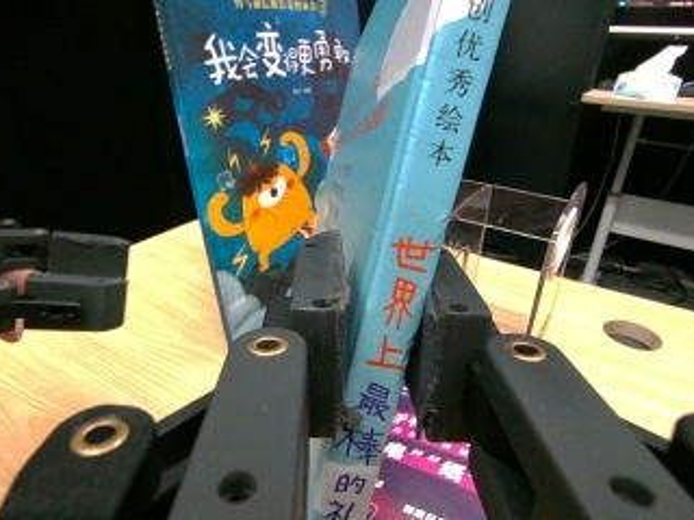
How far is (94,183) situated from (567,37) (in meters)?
1.465

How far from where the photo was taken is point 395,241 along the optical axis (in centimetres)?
8.0

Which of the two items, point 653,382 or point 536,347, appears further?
point 653,382

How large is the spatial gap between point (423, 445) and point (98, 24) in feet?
3.885

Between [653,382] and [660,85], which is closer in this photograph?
[653,382]

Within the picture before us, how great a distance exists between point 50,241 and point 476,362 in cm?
24.7

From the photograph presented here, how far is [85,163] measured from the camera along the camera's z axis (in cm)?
111.2

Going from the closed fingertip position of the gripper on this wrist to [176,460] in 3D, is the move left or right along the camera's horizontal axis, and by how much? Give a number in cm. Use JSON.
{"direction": "left", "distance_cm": 2.9}

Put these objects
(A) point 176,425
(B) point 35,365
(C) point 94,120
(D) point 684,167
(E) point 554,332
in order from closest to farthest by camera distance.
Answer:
(A) point 176,425
(B) point 35,365
(E) point 554,332
(C) point 94,120
(D) point 684,167

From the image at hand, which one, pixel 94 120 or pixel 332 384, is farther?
pixel 94 120

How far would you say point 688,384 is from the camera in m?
0.395

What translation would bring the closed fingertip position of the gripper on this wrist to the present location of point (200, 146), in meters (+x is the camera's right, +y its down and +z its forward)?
(-0.112, -0.090, 0.229)

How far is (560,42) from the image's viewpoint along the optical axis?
153.3 centimetres

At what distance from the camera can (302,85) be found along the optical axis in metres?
0.413

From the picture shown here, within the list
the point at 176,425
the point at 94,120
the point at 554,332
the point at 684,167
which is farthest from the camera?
the point at 684,167

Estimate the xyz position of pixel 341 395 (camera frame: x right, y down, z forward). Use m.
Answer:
(-0.001, 0.024, 0.083)

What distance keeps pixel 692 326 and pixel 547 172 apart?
129.5 cm

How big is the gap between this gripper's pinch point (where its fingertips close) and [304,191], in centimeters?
33.0

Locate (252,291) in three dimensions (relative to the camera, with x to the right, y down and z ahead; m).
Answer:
(-0.081, 0.027, 0.401)

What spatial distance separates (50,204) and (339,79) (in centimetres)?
93.2

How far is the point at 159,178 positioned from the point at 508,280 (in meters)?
1.035

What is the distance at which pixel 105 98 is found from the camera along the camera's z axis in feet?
3.630

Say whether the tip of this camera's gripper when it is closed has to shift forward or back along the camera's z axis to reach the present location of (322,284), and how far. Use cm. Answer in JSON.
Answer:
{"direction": "back", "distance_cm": 2.7}

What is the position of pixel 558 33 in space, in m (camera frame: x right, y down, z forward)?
(0.682, -0.733, 1.537)

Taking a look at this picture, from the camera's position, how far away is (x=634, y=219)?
1716mm

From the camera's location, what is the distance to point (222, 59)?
1.147 feet

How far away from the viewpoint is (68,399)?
0.348 metres
